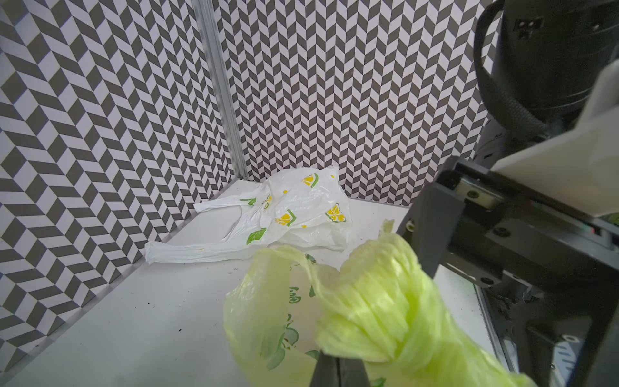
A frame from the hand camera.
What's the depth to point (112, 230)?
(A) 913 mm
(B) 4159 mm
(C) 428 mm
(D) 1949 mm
(C) 428 mm

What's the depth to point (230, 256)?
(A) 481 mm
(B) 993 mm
(A) 481 mm

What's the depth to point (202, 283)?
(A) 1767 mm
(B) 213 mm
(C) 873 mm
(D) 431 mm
(D) 431 mm

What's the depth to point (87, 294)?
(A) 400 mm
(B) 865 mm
(A) 400 mm

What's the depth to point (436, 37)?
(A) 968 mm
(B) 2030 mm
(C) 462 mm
(C) 462 mm

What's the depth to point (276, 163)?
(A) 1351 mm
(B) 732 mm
(B) 732 mm

